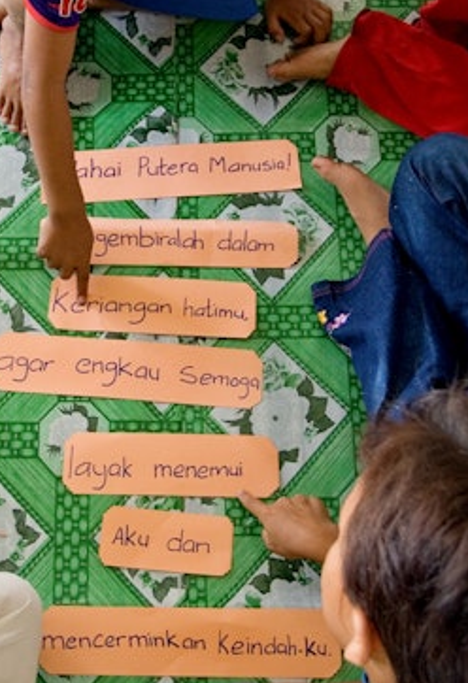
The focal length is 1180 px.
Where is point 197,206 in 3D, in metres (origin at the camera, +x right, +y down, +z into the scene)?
(-0.04, -0.15, 1.29)

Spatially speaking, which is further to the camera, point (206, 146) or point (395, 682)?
point (206, 146)

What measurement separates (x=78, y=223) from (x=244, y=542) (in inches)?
14.1

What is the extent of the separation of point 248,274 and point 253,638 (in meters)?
0.38

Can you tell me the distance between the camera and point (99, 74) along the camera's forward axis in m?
1.33

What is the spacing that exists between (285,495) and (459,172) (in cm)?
37

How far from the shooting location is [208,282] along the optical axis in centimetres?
126

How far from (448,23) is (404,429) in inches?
27.5

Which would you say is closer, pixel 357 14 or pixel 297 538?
pixel 297 538

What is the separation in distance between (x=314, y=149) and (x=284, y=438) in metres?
0.33

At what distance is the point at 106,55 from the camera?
1338 mm

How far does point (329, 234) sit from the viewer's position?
1.29 metres

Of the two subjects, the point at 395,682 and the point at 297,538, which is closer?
the point at 395,682

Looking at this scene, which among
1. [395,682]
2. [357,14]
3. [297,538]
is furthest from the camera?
[357,14]

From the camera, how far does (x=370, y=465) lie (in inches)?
30.5

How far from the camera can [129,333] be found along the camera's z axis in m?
1.24

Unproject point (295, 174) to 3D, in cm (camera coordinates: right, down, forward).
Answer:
(7, -18, 131)

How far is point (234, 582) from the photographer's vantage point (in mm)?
1158

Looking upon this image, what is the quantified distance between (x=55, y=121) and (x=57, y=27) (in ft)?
0.29

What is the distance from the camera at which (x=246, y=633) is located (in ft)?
3.73

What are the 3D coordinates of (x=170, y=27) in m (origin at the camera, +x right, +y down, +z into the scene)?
(-0.07, -0.36, 1.35)

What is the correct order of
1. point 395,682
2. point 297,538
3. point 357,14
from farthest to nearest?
point 357,14, point 297,538, point 395,682

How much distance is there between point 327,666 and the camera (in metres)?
1.13
